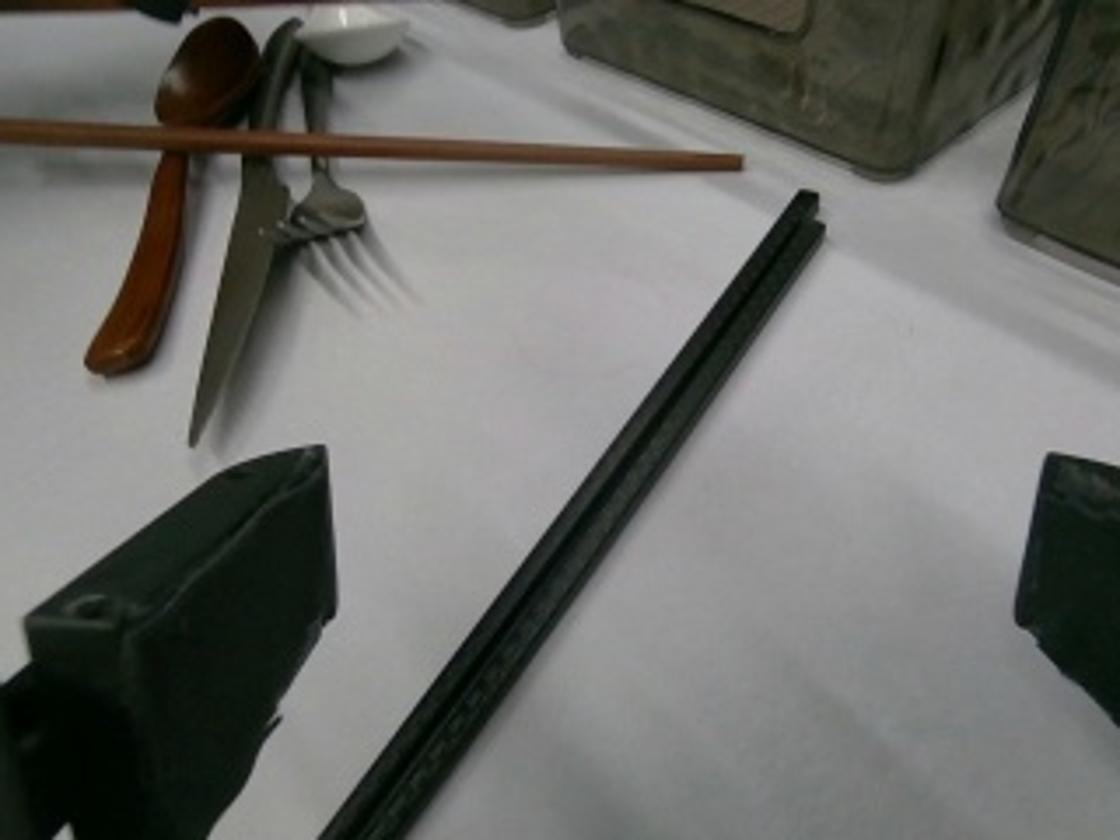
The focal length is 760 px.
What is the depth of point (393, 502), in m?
0.161
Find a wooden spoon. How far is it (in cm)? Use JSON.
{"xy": [208, 78], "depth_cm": 27.4}
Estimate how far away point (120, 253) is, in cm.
23.3
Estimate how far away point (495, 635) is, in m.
0.136
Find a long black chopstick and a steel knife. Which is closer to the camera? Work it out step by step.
Long black chopstick: at (432, 743), depth ≈ 12.5 cm
Steel knife: at (260, 194), depth ≈ 23.4 cm
Depths: 12.5 < 23.4
Closer: long black chopstick
